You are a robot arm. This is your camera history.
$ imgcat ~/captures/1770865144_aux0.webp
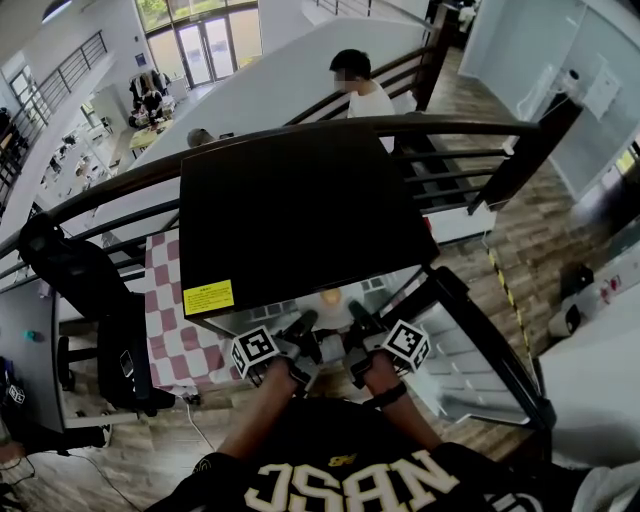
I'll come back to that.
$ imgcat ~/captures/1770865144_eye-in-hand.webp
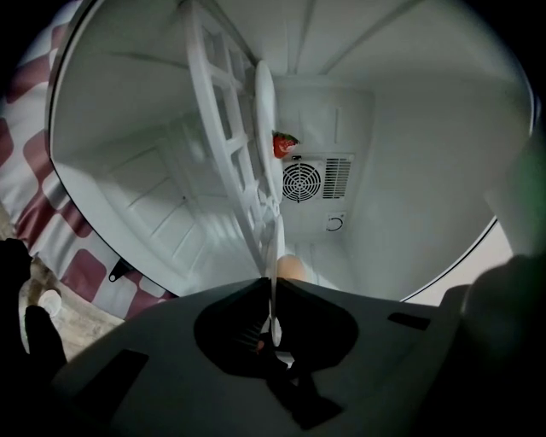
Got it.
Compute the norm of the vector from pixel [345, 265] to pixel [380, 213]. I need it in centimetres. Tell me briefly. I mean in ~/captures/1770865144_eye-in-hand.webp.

15.4 centimetres

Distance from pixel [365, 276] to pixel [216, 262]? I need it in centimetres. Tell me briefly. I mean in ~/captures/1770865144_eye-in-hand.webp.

Close to 36.2 centimetres.

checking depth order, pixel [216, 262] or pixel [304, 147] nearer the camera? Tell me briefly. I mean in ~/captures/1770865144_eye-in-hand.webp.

Pixel [304, 147], it seems.

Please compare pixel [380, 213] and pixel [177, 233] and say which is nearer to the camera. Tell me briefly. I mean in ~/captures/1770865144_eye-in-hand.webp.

It looks like pixel [380, 213] is nearer.

